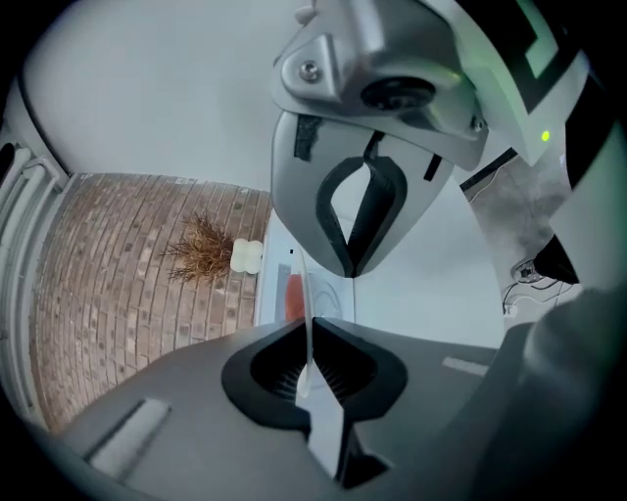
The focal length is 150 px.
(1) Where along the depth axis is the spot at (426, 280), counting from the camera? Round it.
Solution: 22cm
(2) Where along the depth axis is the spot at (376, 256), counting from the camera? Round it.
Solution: 11cm
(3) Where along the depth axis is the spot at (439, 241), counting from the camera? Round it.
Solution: 21cm
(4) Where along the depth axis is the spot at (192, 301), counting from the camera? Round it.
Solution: 43cm
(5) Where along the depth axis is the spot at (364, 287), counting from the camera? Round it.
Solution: 34cm
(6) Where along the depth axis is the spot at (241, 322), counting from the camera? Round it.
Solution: 48cm
